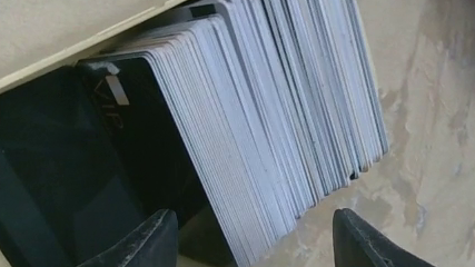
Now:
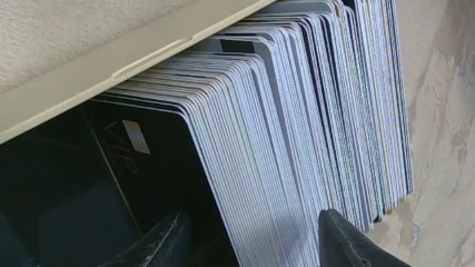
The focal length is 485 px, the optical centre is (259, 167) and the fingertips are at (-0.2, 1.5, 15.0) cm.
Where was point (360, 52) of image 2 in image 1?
[318, 15]
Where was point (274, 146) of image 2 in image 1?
[240, 96]
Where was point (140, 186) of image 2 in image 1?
[127, 140]
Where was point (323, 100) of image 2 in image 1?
[284, 55]
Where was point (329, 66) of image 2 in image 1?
[287, 24]
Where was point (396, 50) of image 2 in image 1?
[356, 16]
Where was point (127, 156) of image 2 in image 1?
[113, 112]
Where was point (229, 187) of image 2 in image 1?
[200, 133]
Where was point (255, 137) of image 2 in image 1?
[220, 85]
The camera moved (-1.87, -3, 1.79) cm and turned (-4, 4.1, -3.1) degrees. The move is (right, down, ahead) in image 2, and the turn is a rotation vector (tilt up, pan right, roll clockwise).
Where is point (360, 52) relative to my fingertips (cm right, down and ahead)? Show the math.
Same point in image 1: (318, 15)
Lens distortion: small
With the camera's turn undone = (318, 15) rotated by (4, -4.1, 3.1) degrees = (293, -19)
Parallax in y = -19 - 52 = -71 px
Pixels from centre = -19 - 167 = -186 px
Depth = (focal length * move down - pixels from centre * move ahead) / parallax = (485 * (-3) - (-186) * 1.79) / (-71) = (-1455 - (-332.94)) / (-71) = -1122.06 / (-71) = 15.8 cm
Right of the camera = (x - centre x) * depth / focal length = (360 - 259) * 15.8 / 485 = 3.3 cm
Down from the camera = (y - centre y) * depth / focal length = (52 - 167) * 15.8 / 485 = -3.7 cm
From the fingertips = (right, down, depth) - fingertips = (3.3, -3.7, 15.8) - (-0.2, 1.5, 15.0) = (3.5, -5.2, 0.8) cm
Between the fingers? no
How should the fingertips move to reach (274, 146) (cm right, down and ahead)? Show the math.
Same point in image 1: (240, 96)
Lens distortion: small
With the camera's turn undone = (240, 96) rotated by (4, -4.1, 3.1) degrees = (209, 59)
Parallax in y = 59 - 146 = -87 px
Pixels from centre = 59 - 167 = -108 px
Depth = (focal length * move down - pixels from centre * move ahead) / parallax = (485 * (-3) - (-108) * 1.79) / (-87) = (-1455 - (-193.32)) / (-87) = -1261.68 / (-87) = 14.5 cm
Right of the camera = (x - centre x) * depth / focal length = (274 - 259) * 14.5 / 485 = 0.4 cm
Down from the camera = (y - centre y) * depth / focal length = (146 - 167) * 14.5 / 485 = -0.6 cm
From the fingertips = (right, down, depth) - fingertips = (0.4, -0.6, 14.5) - (-0.2, 1.5, 15.0) = (0.6, -2.1, -0.5) cm
Between the fingers? maybe
